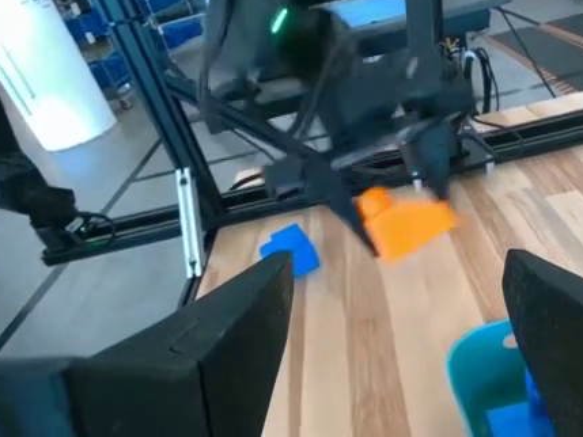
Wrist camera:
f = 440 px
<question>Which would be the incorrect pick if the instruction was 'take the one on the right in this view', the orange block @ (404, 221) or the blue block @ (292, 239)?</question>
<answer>the blue block</answer>
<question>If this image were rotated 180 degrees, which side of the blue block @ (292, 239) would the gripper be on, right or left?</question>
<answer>left</answer>
